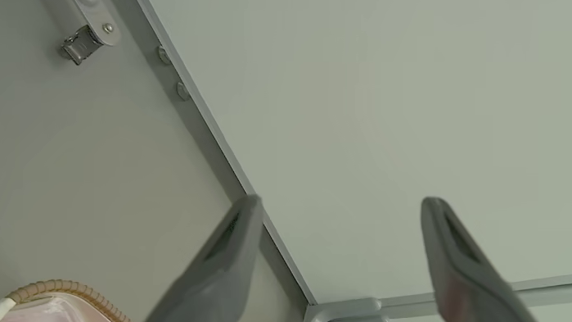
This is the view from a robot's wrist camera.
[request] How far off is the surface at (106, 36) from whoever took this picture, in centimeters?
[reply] 59.9 cm, roughly.
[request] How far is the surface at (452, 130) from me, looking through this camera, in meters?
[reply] Roughly 0.648 m from the viewpoint.
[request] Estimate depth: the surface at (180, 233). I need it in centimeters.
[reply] Depth: 73.0 cm.
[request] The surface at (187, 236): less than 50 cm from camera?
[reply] no
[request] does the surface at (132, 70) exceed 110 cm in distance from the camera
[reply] no
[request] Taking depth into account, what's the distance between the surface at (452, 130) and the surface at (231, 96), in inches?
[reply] They're about 15.2 in apart.
